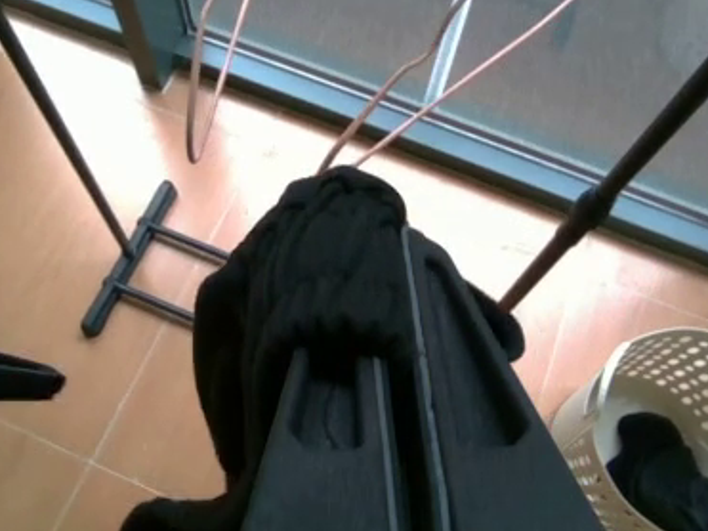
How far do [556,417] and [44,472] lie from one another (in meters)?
1.054

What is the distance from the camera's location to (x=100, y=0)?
62.77 inches

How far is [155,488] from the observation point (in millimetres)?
1215

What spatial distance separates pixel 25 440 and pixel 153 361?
0.295 m

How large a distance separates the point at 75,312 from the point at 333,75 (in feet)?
2.682

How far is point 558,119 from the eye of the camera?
1.378 meters

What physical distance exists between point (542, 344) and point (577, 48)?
619 mm

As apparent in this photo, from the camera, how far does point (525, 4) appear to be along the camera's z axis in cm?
115.6

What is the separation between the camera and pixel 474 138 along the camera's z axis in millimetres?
1491

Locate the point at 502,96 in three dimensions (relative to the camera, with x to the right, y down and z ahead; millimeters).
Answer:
(328, -372, 1382)

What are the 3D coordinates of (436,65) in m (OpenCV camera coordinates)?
(0.180, -0.437, 1.372)

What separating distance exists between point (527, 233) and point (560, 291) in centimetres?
15.4

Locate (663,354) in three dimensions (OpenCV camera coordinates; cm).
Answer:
(58.7, 16.9, 118.3)

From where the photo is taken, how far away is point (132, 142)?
1.503 metres

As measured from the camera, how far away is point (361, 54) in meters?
1.433

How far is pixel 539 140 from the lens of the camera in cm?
146.3

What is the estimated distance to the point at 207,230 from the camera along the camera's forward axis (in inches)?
56.30

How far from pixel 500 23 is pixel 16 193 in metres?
1.141
